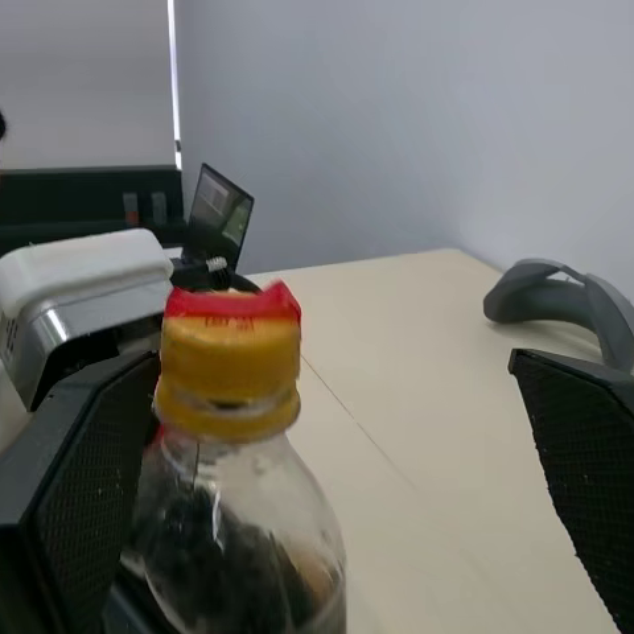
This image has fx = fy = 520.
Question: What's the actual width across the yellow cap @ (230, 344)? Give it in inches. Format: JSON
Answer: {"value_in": 1.0}

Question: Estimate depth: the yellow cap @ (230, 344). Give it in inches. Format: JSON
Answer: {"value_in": 3.5}

